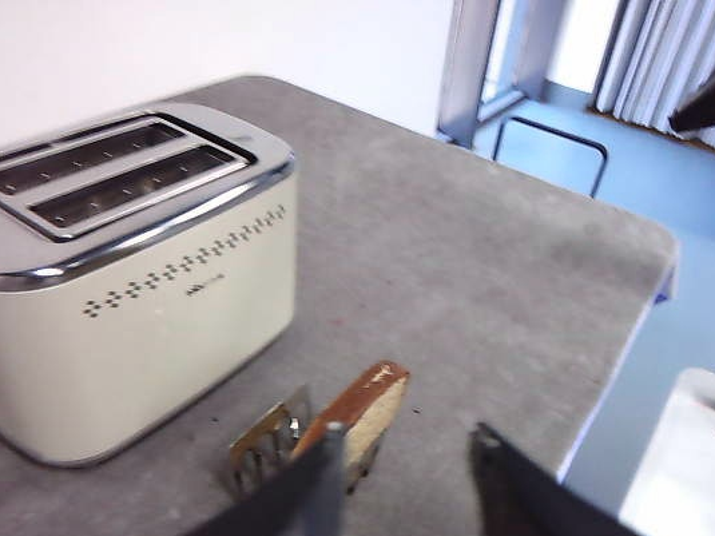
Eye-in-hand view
<question>Want the toaster farther from the image centre? Push it from which side, left or right?</question>
<answer>right</answer>
<question>If the camera turned toward the toaster and badly overshot, from which edge of the view would the toaster leave, left or right?</question>
<answer>right</answer>
